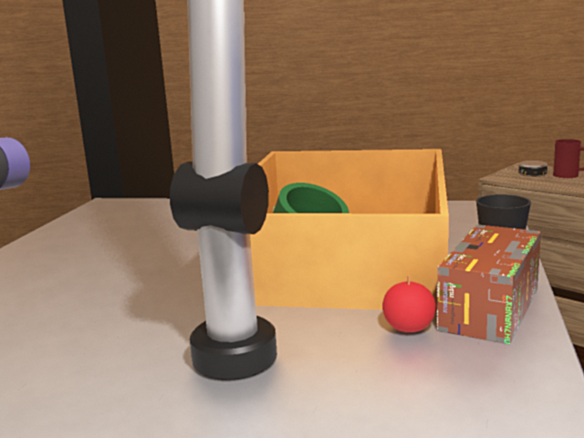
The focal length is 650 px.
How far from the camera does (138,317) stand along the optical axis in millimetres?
819

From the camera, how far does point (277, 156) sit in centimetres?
117.7

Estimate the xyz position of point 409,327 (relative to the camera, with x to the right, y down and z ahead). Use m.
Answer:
(0.129, 0.119, 0.719)

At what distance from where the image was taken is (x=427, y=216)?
75.6 cm

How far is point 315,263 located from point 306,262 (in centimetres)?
1.1

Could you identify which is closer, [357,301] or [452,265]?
[452,265]

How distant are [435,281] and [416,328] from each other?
0.08 meters

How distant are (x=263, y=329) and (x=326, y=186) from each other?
0.53 m

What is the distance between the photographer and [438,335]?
729 mm

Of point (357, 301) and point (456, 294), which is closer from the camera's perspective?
point (456, 294)

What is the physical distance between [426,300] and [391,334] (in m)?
0.06

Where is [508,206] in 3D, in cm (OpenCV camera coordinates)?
(31.4, -1.8, 94.5)

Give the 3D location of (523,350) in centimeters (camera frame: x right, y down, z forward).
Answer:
(24.3, 13.8, 68.6)

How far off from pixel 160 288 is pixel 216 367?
0.28m

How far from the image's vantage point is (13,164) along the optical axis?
14.75 inches

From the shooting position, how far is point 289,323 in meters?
0.78

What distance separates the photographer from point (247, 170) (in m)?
0.62

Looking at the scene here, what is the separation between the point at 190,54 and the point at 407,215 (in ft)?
1.02

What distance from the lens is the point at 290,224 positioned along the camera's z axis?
79.1 centimetres

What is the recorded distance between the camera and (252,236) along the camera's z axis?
806mm
